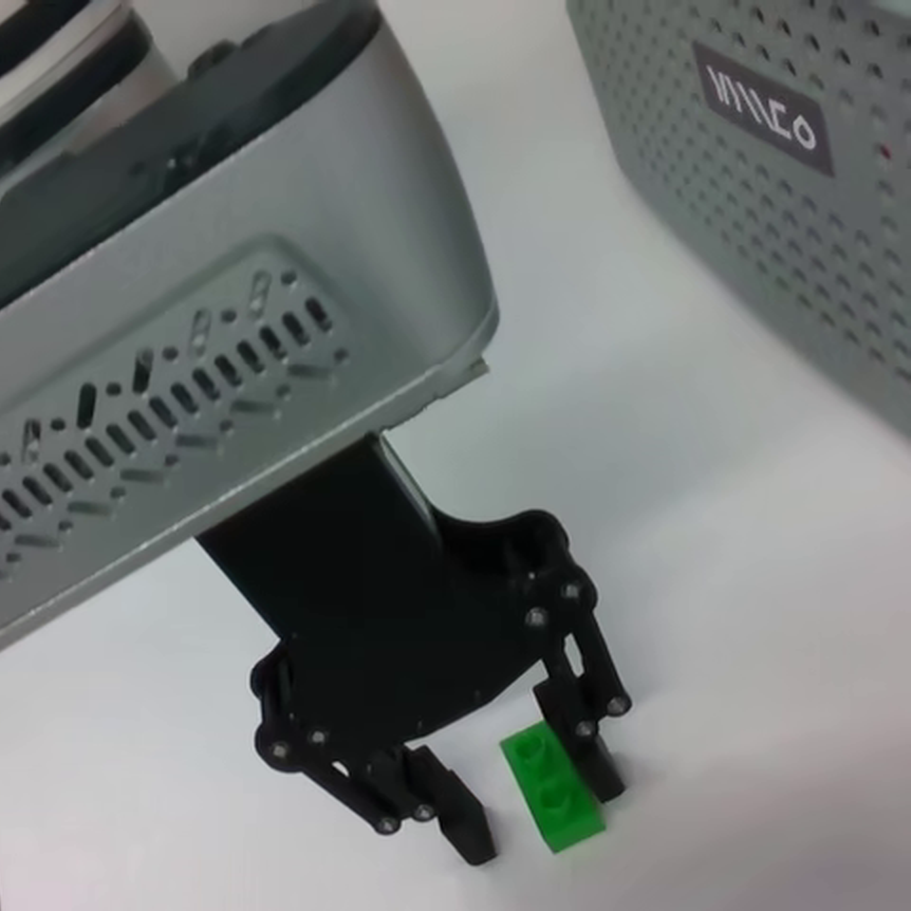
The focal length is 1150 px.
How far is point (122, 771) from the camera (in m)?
0.381
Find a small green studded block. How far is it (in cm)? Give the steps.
Position in the image: (562, 805)
Edge pixels: (527, 729), (579, 841)
Size in pixels = √((579 - 527)² + (841 - 729)²) = 123 px
Actual size ≈ 3.1 cm
Depth = focal length · actual size / size in pixels = 1150 · 3.1 / 123 = 29.0 cm
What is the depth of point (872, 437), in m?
0.336
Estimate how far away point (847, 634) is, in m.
0.302
